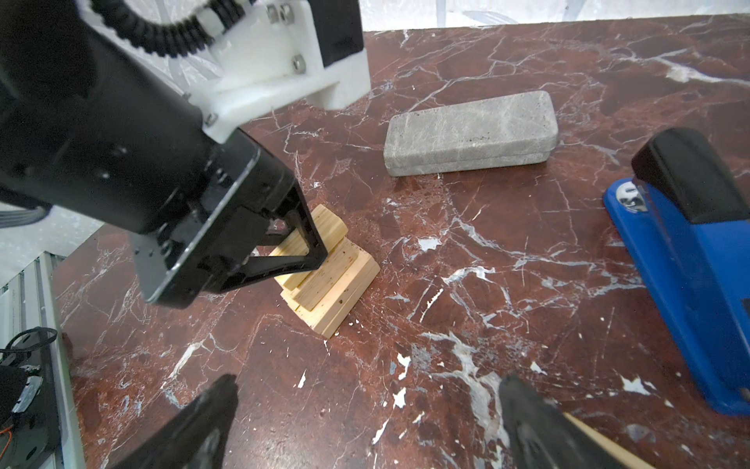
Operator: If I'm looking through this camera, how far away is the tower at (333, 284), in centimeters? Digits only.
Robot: 22.4
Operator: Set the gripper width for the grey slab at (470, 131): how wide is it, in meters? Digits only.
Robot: 0.071
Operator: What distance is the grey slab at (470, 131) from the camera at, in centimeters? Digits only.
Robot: 26.1
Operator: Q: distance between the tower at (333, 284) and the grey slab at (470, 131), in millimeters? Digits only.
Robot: 192
